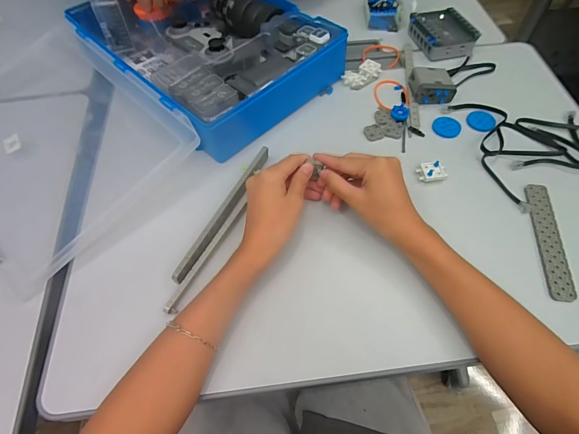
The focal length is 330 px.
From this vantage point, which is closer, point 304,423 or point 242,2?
point 304,423

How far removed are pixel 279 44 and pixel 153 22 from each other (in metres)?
0.19

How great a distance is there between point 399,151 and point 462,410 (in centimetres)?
73.2

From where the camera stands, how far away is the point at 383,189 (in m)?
0.33

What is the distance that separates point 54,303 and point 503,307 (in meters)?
0.45

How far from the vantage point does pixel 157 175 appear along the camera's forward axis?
41.2cm

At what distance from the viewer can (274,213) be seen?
33.8 cm

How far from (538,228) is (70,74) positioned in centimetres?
76.1

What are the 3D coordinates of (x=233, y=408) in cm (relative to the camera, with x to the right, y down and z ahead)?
(-7.2, 25.0, 42.1)

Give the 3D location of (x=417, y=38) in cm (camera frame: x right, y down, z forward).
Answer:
(21.9, -30.2, 57.9)

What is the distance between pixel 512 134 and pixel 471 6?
0.33m

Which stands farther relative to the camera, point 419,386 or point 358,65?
point 419,386

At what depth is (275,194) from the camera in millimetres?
343

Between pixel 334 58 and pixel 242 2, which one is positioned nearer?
pixel 334 58

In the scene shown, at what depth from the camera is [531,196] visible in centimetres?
39.8

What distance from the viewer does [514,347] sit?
27.3cm

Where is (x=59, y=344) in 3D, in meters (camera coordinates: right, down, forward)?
(-0.226, 0.127, 0.335)

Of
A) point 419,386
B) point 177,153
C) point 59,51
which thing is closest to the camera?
point 177,153

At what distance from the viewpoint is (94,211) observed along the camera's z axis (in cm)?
41.1

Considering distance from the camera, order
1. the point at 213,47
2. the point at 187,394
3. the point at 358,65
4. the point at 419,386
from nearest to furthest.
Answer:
the point at 187,394
the point at 213,47
the point at 358,65
the point at 419,386

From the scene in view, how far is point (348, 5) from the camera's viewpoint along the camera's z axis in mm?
695

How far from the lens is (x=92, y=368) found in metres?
0.34

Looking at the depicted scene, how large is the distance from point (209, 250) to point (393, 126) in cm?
30.3
